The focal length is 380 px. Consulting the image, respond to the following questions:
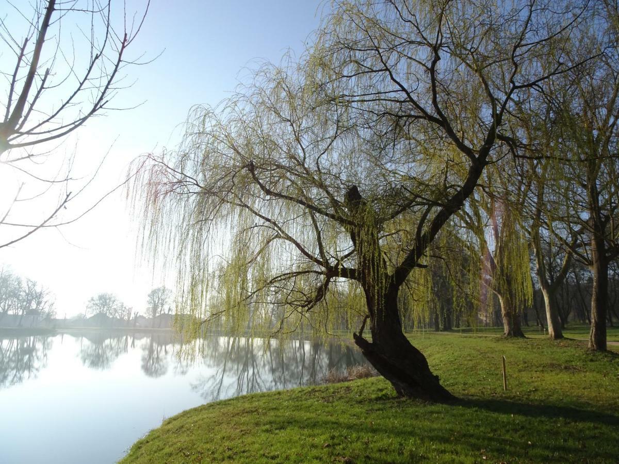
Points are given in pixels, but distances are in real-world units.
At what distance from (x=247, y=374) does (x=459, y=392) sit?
1002 centimetres

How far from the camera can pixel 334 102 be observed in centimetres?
499

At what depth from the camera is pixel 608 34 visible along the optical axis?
14.2 ft

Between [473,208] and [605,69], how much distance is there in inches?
88.7

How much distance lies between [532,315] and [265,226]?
189ft

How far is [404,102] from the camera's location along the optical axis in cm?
507

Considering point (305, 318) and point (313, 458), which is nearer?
point (313, 458)

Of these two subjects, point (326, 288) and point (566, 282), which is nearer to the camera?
point (326, 288)

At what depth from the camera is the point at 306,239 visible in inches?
191

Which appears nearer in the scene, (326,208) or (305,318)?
(326,208)

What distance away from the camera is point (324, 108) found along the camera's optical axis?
16.6ft

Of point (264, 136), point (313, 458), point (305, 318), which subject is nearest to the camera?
point (313, 458)

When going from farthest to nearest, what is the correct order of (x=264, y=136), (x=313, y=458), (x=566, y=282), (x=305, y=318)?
(x=566, y=282)
(x=305, y=318)
(x=264, y=136)
(x=313, y=458)

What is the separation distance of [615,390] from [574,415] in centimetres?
270

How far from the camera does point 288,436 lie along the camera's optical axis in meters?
5.16

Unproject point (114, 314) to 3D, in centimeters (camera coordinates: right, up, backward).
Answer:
(-3325, -1401, -6400)

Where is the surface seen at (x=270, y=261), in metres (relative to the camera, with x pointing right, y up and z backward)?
(-0.48, -0.36, -4.67)

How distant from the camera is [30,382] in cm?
1795

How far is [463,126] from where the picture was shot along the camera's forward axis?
5465 mm

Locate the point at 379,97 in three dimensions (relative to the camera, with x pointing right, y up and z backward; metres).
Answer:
(0.97, 1.87, -5.20)

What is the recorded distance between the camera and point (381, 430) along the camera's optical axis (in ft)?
15.9

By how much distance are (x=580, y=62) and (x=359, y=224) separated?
3077mm

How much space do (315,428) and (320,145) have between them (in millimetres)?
4072
